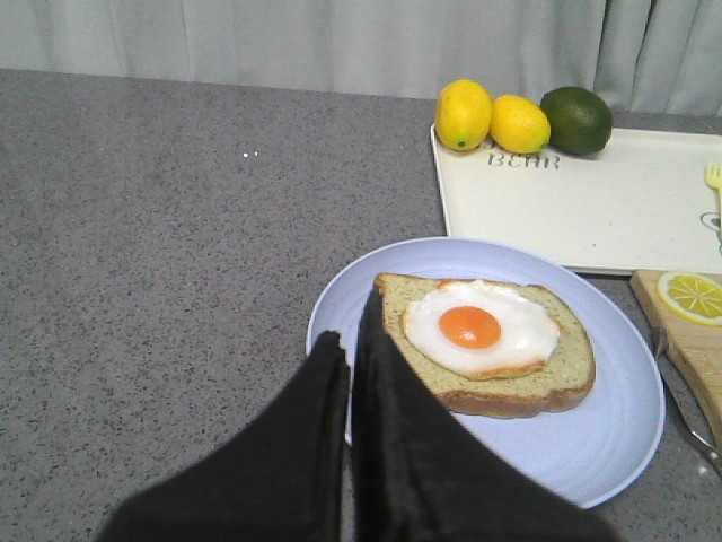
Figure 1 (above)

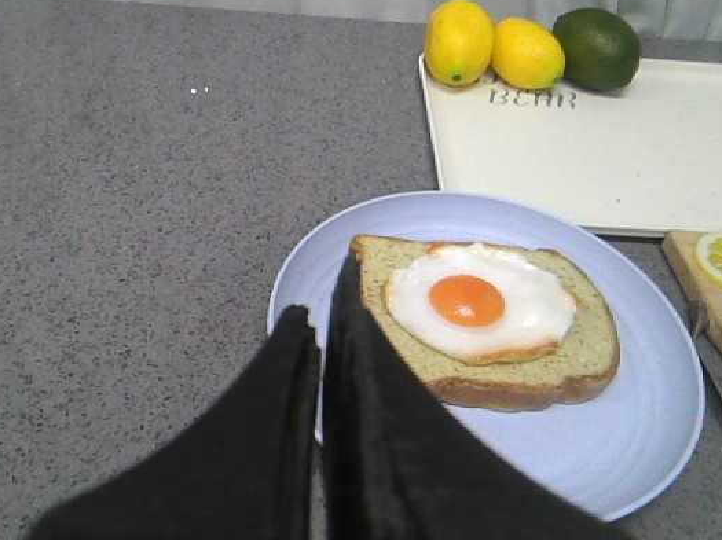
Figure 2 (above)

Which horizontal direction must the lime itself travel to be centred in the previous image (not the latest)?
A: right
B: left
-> B
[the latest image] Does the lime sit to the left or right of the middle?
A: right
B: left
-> A
